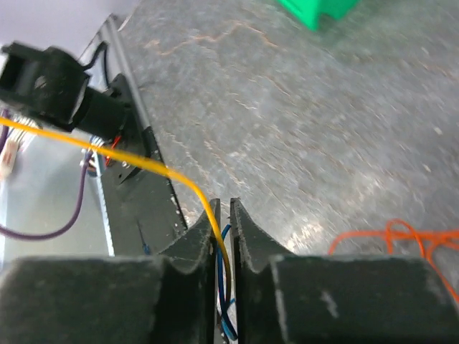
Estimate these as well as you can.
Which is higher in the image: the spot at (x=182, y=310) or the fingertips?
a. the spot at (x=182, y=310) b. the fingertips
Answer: b.
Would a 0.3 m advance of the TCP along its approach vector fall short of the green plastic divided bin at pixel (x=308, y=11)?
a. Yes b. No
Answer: b.
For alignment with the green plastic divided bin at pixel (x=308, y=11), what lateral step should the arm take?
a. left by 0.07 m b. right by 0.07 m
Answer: b.
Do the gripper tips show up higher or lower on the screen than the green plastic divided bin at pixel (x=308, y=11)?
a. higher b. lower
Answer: b.
